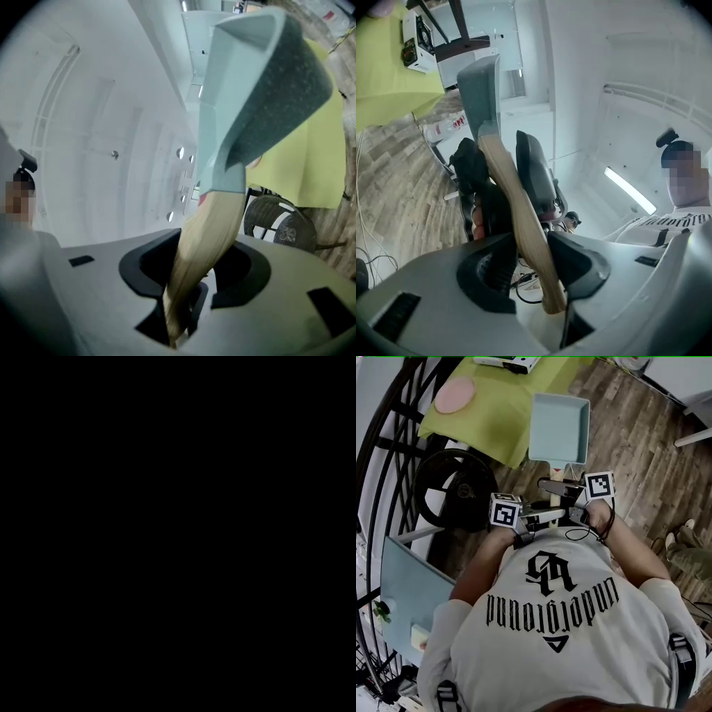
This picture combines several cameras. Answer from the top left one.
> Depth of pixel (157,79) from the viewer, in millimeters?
1718 millimeters
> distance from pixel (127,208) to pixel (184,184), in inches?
163.1 inches
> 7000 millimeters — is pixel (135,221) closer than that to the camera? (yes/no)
Yes
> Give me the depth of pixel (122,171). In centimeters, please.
324.4 centimeters
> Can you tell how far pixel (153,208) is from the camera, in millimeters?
5452 millimeters
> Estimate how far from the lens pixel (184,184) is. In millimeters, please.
7158 millimeters
